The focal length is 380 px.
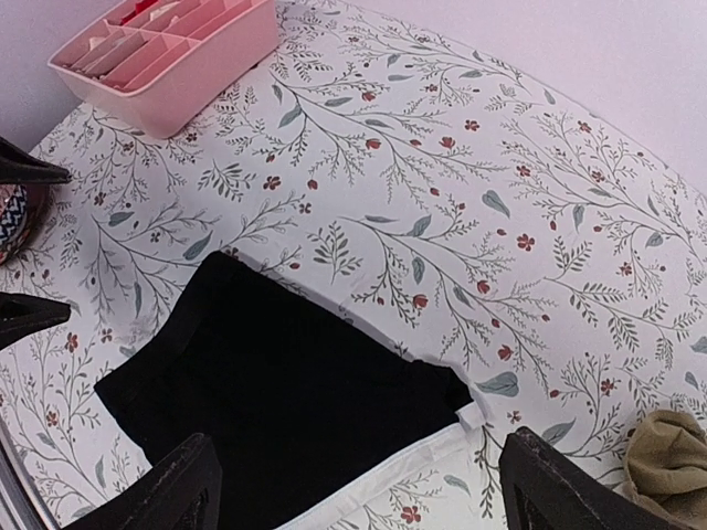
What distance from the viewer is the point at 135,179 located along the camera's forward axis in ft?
1.172

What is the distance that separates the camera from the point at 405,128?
0.364m

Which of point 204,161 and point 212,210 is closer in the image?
point 212,210

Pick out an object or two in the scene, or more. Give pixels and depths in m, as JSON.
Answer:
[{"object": "black underwear", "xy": [288, 399], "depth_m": 0.250}]

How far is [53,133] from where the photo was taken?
0.416 meters

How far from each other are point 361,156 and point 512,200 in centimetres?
14.7

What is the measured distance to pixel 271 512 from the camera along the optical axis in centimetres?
21.5

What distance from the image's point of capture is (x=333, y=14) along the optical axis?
0.479 metres

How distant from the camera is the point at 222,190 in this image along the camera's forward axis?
34.2cm

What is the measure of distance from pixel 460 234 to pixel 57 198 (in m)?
0.459

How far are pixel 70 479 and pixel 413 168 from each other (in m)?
0.428

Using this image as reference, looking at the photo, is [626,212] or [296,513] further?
[626,212]

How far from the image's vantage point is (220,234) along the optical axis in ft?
1.049

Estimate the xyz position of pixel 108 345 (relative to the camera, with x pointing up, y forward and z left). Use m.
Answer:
(-0.073, 0.279, 0.218)

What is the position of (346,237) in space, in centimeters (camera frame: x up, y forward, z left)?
(2.0, 31.3, 0.8)

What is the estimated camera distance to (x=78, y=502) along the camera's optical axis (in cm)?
21.6

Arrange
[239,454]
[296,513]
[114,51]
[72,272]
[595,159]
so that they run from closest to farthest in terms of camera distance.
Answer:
[296,513]
[239,454]
[72,272]
[595,159]
[114,51]

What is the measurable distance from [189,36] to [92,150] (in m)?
0.189
